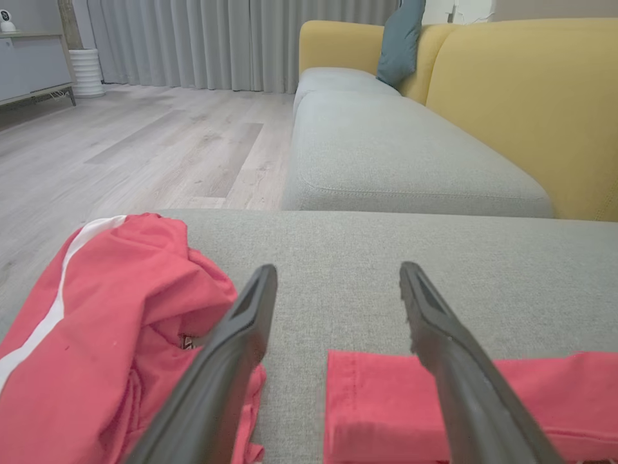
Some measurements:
The camera depth at the crumpled red cloth located at x=118, y=322 is 7 in.
The estimated depth of the wooden floor located at x=86, y=162 from the camera is 62 in.
The jersey located at x=568, y=400 lies at roughly 7 in from the camera.
The teal pillow located at x=401, y=38 appears at a camera distance of 65 in.
The camera is separated from pixel x=244, y=164 by 63 in.
Checking pixel x=502, y=46 against pixel x=588, y=155, the farther from the camera turns out to be pixel x=502, y=46.
